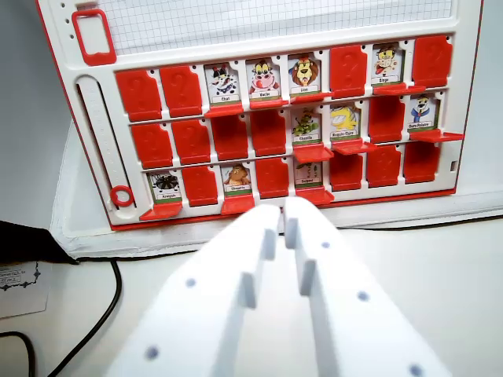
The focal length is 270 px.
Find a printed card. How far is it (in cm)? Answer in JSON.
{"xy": [20, 287], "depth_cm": 25.2}
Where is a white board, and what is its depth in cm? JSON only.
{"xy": [94, 156], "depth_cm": 22.7}
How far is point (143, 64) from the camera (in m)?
0.205
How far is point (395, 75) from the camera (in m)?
0.216
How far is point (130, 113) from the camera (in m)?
0.217
